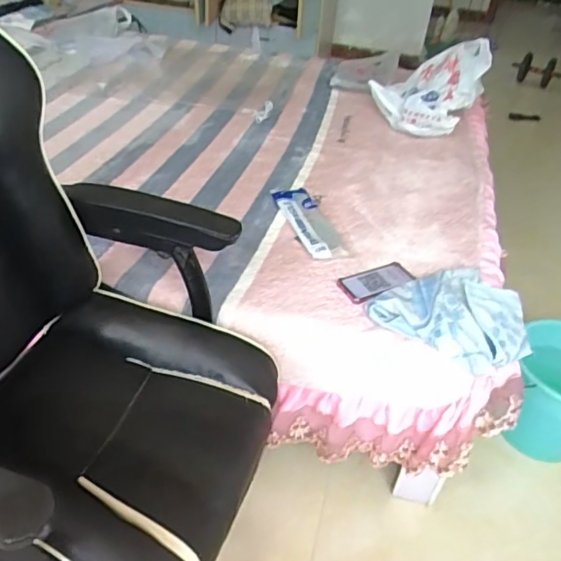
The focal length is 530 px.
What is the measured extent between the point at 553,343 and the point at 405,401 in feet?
1.92

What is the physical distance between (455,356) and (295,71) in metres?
1.85

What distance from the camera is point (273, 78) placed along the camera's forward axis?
232.9 centimetres

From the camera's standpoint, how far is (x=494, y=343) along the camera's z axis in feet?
3.30

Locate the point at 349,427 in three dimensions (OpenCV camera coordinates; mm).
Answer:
(156, 330, 1191)

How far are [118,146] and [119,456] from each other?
1.19m

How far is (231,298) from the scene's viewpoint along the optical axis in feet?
3.60

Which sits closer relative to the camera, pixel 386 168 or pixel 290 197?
pixel 290 197

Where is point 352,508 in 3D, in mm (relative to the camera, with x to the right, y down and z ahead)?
(171, 539, 1254)

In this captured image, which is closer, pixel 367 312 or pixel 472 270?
pixel 367 312

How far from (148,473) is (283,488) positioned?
615 millimetres

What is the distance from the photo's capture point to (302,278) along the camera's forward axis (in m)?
1.18

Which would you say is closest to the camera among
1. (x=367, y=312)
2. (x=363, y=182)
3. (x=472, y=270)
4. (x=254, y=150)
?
(x=367, y=312)

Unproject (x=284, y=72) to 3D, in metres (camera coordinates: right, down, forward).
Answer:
(0.017, -0.955, 2.435)

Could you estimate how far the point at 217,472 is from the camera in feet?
2.60

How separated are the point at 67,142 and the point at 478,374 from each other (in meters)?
1.49

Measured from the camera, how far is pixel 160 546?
0.72m

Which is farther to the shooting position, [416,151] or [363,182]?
[416,151]

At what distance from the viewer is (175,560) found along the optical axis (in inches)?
28.15

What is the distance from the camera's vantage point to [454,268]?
1.22 m

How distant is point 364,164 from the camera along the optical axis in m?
1.68

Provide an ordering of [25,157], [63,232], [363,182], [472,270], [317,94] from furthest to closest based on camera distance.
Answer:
[317,94], [363,182], [472,270], [63,232], [25,157]

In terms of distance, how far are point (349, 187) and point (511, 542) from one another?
3.296ft
